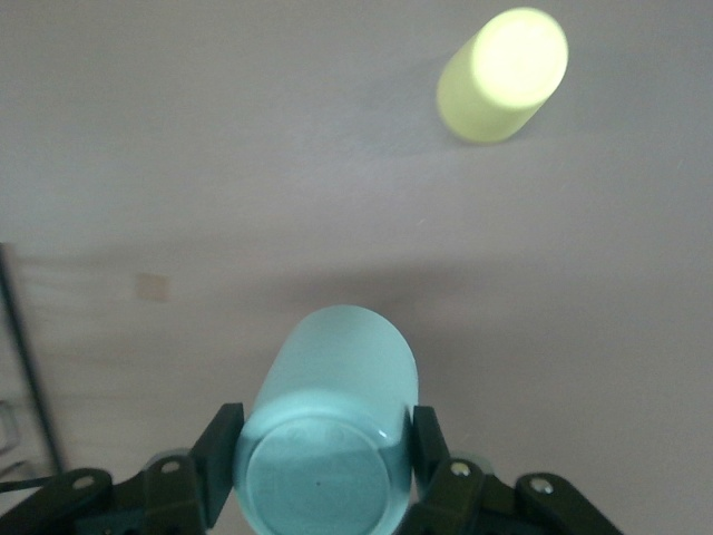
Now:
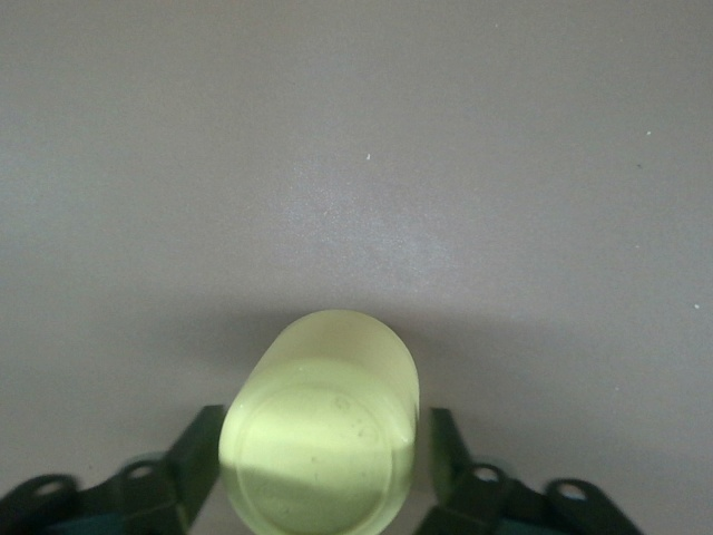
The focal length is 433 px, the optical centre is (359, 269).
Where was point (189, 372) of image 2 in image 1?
[395, 111]
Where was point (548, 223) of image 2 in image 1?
out of view
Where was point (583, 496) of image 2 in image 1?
on the gripper
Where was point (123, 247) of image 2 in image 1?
[331, 49]
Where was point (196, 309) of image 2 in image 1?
[388, 72]
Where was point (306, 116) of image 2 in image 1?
out of view
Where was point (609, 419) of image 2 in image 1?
[652, 57]
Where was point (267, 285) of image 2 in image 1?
[427, 43]
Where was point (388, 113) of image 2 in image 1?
out of view
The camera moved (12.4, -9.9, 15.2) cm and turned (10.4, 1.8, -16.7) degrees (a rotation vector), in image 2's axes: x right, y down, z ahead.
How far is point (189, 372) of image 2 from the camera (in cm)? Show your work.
Match in image 1: (395, 111)
Lens distortion: small
Corrected for the turn = (395, 111) rotated by (-10.4, -1.8, 16.7) degrees = (411, 209)
Disparity in x = 411 − 189 = 222 px
Pixels from centre = 411 − 359 = 52 px
Depth = (focal length × move right − pixels from centre × move ahead) ÷ disparity = (433 × 12.4 − 52 × 15.2) ÷ 222 = (5369.2 − 790.4) ÷ 222 = 4578.8 ÷ 222 = 20.6 cm
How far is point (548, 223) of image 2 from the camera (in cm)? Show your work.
Match in image 1: out of view, so can't triangulate
Depth ≈ 20.1 cm
